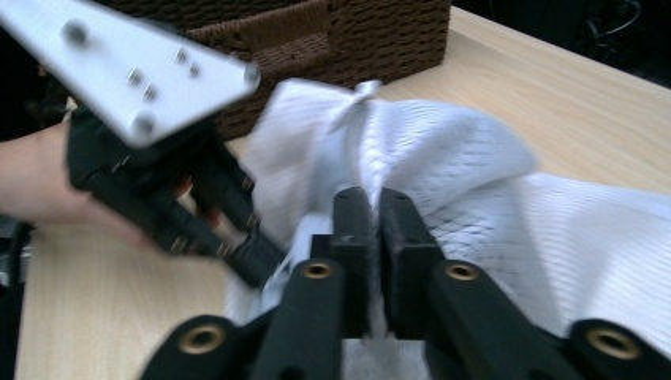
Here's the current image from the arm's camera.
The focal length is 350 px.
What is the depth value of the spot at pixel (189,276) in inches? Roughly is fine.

Depth: 10 inches.

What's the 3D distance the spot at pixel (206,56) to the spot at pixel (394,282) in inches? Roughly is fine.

They're about 5 inches apart.

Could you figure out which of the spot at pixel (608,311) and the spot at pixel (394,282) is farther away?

It would be the spot at pixel (608,311).

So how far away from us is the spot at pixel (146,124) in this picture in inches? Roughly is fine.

That's 5 inches.

